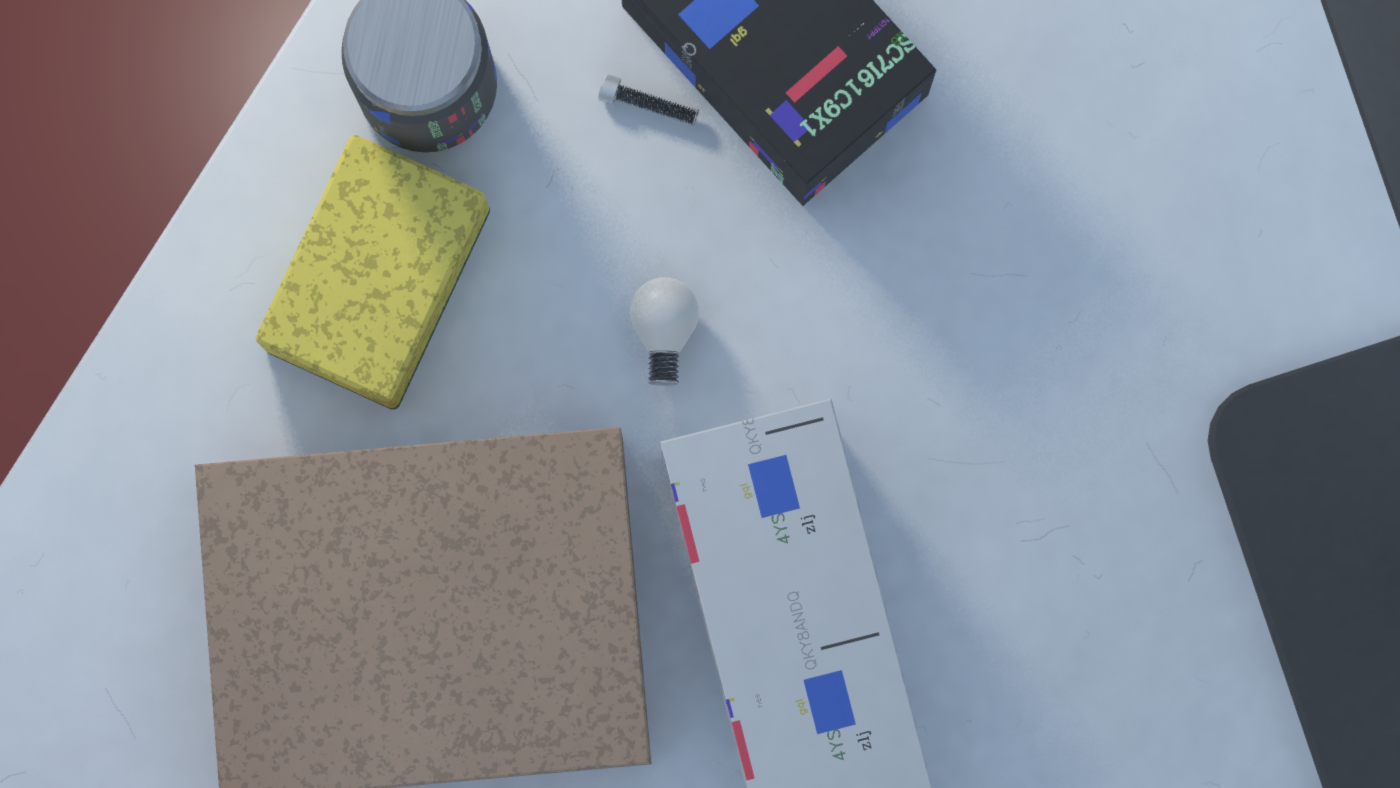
depth of the sponge at (373, 272): 1.60 meters
the sponge at (373, 272) to the box at (423, 613) dist: 0.15 meters
point-to-point distance the bolt at (644, 100)–the bulb at (664, 324): 0.10 meters
proximity winner pixel (263, 63) vs the box at (423, 613): the box at (423, 613)
real distance pixel (287, 14) to pixel (951, 39): 0.88 meters
true distance pixel (263, 63) to pixel (867, 728): 1.02 meters
the bulb at (664, 324) depth: 1.61 meters
